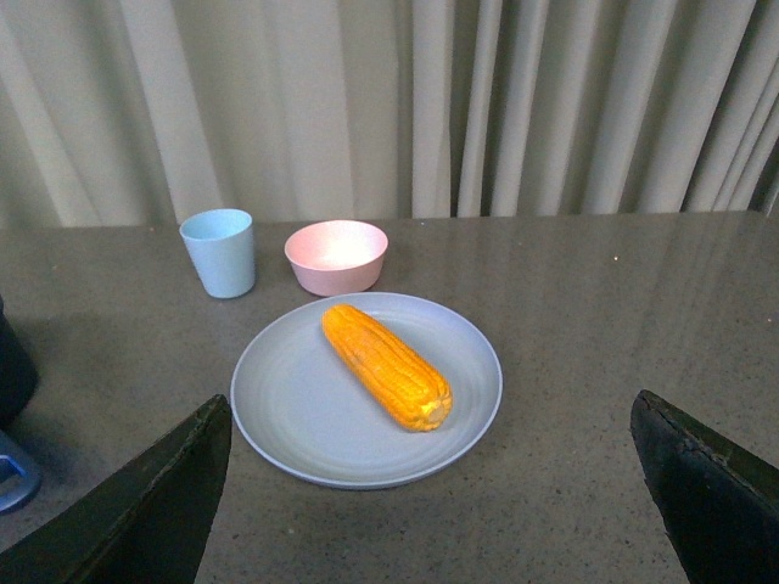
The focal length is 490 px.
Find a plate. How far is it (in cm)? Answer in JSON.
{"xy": [304, 413], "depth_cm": 40.0}
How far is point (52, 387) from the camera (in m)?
0.437
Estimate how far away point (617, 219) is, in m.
0.730
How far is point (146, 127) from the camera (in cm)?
66.4
